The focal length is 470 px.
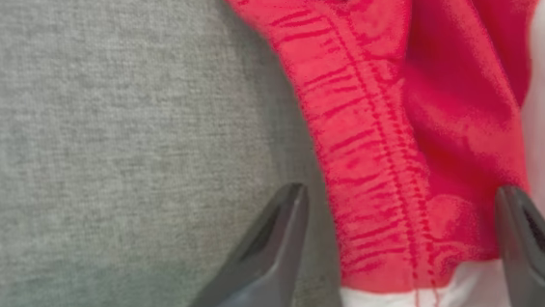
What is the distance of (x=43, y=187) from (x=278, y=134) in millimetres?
53

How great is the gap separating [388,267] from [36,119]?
80 mm

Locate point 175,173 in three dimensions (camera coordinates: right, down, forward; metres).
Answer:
(-0.022, 0.005, 0.118)

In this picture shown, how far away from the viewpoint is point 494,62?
0.313ft

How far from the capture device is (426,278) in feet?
0.302

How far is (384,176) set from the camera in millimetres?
97

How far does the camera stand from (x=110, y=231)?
4.41 inches

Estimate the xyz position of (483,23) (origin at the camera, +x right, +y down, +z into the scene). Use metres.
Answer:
(0.047, -0.029, 0.098)

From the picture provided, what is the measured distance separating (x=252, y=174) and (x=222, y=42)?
0.114 feet

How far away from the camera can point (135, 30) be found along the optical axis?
0.400 ft

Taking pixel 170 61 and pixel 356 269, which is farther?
pixel 170 61

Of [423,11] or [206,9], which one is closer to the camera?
[423,11]

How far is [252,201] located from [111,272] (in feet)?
0.114

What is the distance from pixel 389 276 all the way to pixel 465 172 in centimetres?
2.9

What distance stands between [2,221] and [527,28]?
114mm

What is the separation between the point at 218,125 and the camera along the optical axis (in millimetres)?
124

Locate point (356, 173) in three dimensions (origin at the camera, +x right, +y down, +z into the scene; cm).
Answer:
(1.8, 0.4, 9.9)

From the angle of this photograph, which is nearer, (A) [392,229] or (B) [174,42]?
(A) [392,229]

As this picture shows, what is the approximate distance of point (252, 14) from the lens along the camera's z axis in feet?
0.396

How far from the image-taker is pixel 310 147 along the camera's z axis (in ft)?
0.429

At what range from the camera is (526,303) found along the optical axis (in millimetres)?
74
